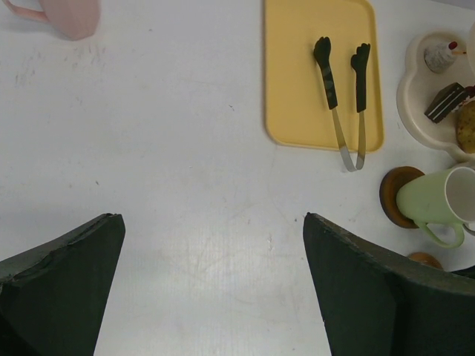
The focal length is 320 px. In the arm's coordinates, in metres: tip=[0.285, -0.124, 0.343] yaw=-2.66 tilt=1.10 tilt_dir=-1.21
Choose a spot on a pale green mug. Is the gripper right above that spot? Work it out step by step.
Pale green mug: pixel (442, 198)
Spot straight below the gripper: (160, 241)
Gap right in the image: about 0.384 m
Gap up in the image: about 0.061 m
Image right, in the arm's axes = (cos(yaw), sin(yaw)) = (cos(-2.66), sin(-2.66)) = (-0.886, -0.463)
Image up, in the arm's axes = (-sin(yaw), cos(yaw)) = (0.463, -0.886)
Move = gap right * image right + gap up * image up = 0.384 * (-0.886, -0.463) + 0.061 * (0.463, -0.886) = (-0.312, -0.232) m
New position = tip + move = (0.285, -0.124) + (-0.312, -0.232) = (-0.027, -0.356) m
Length of the move = sqrt((-0.312)^2 + (-0.232)^2) = 0.389 m
Lined up (within 0.02 m)? 0.389 >= 0.02, so no
